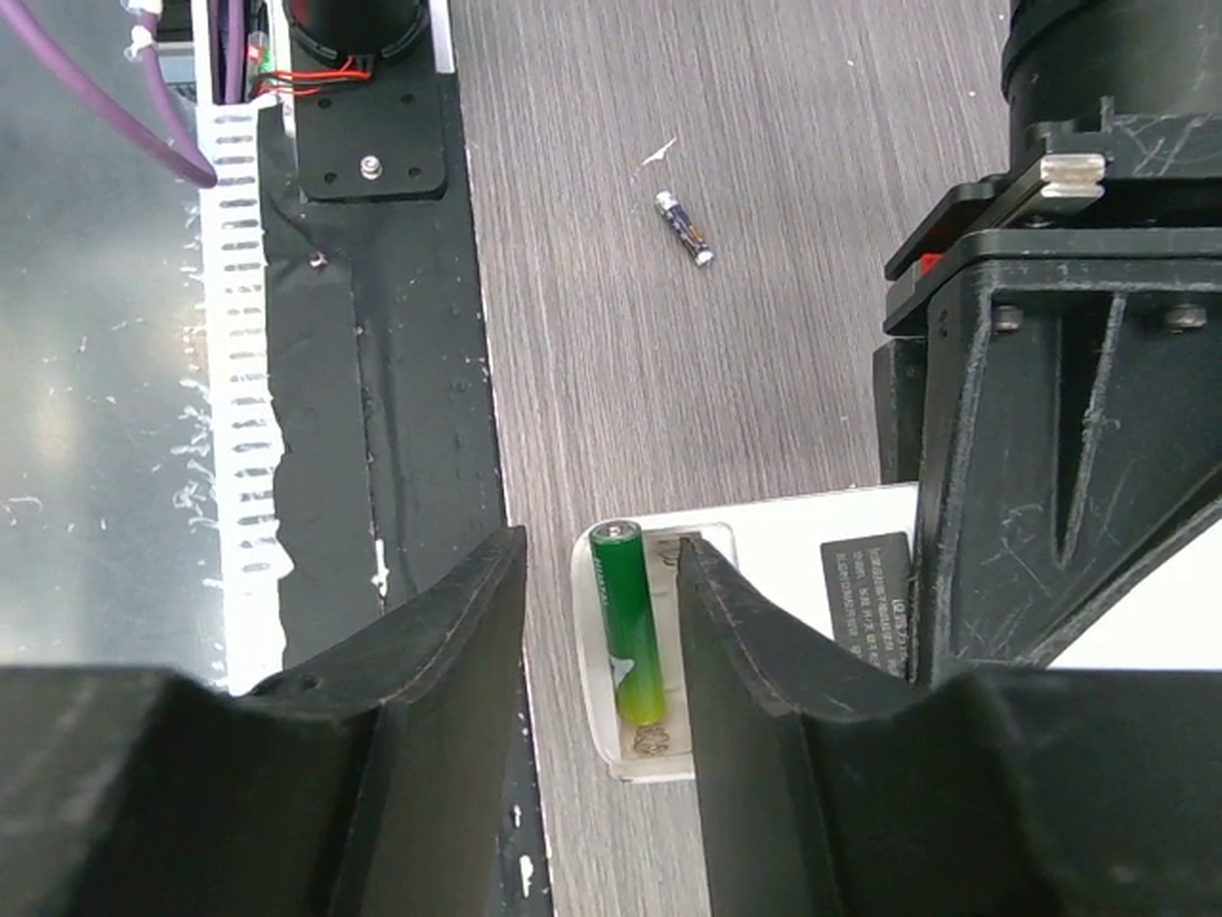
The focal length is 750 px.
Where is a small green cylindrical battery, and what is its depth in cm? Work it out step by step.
Location: (617, 543)
Edges: (613, 521), (643, 725)
Size in pixels = √((643 − 613)² + (725 − 521)²) = 206 px
Real size ≈ 4.2 cm
Depth = focal length × real size ÷ size in pixels = 750 × 4.2 ÷ 206 = 15.3 cm
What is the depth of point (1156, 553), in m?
0.13
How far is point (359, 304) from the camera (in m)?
0.36
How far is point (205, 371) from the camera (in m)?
0.34
